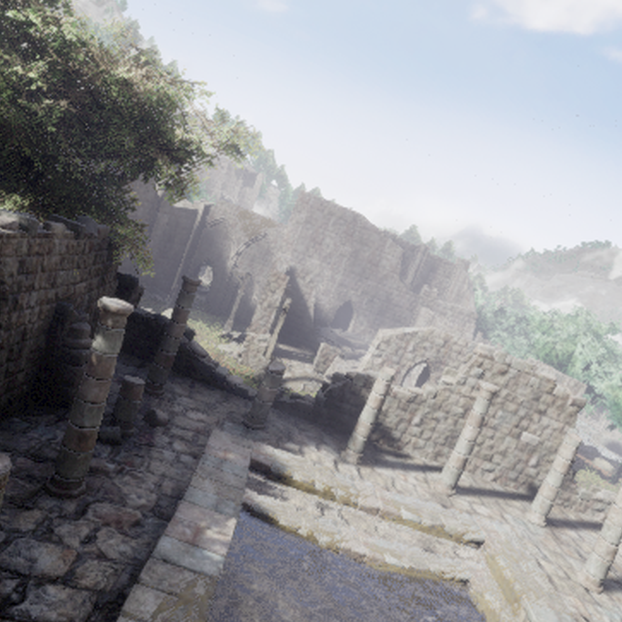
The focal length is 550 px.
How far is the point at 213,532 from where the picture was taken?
10829 mm

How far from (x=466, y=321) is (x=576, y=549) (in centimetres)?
3642

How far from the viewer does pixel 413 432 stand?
2079 cm

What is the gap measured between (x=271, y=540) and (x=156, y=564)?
11.9 feet

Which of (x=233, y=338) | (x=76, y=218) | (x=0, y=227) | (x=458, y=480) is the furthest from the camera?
(x=233, y=338)

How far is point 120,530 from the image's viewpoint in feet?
34.2

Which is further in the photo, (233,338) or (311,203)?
(311,203)

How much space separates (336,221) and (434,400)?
3262 cm

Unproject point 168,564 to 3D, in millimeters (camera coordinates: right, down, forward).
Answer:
(-2426, 4386, 9491)

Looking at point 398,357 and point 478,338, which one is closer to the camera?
point 398,357

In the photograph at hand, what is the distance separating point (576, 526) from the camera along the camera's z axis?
1984 centimetres

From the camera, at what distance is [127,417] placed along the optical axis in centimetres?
1427

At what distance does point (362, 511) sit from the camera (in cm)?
1513

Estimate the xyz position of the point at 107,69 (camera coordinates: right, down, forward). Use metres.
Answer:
(-4.40, -5.24, 12.25)

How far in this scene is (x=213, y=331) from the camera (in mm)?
39198

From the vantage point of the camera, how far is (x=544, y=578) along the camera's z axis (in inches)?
551

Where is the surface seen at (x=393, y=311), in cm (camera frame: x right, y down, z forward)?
(805, 7, 5251)

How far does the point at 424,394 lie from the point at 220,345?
17717mm

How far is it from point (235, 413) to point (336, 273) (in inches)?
1328

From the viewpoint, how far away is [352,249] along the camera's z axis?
2026 inches

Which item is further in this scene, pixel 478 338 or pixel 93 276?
pixel 478 338

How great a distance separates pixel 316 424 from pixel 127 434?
8064mm

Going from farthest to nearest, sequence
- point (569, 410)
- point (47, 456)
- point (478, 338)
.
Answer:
point (478, 338)
point (569, 410)
point (47, 456)
